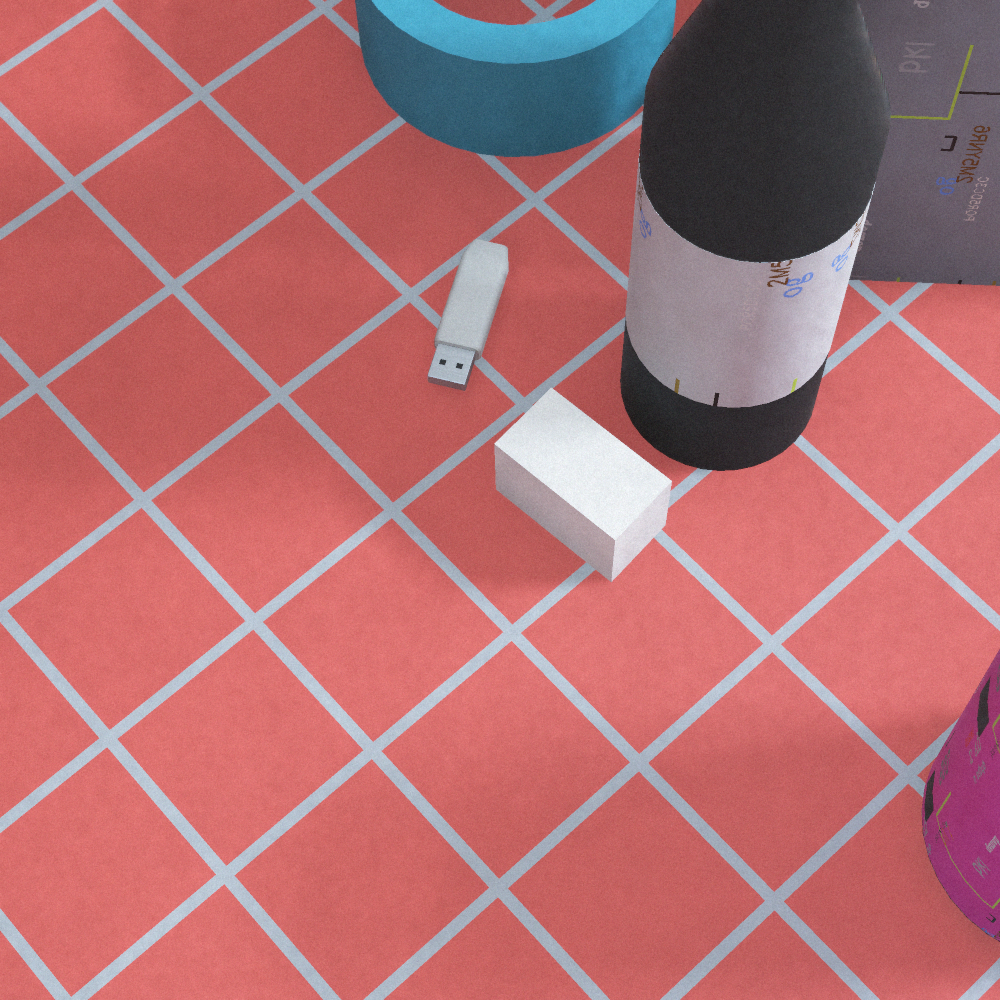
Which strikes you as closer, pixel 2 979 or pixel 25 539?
pixel 2 979

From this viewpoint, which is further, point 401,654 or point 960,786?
point 401,654

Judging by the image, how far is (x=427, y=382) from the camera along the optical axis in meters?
0.608

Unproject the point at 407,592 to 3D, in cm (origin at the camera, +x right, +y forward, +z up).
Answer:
(-2.7, 57.7, -2.7)

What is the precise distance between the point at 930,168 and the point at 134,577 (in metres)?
0.259

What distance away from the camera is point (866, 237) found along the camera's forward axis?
0.599 metres

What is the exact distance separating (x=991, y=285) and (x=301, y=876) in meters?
0.280

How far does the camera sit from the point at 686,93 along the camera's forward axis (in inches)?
18.17

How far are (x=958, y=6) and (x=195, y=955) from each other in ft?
1.045

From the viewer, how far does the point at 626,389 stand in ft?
1.945

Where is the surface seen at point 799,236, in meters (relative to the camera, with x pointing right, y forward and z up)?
(0.073, 0.481, 0.064)

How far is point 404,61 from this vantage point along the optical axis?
2.035ft

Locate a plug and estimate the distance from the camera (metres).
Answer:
(468, 313), 0.609 metres

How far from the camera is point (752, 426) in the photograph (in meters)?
0.569

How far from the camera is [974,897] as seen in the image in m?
0.516

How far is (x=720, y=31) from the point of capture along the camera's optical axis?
0.445m

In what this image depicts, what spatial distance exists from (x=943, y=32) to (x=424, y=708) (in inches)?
9.10

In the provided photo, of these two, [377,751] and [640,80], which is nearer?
[377,751]
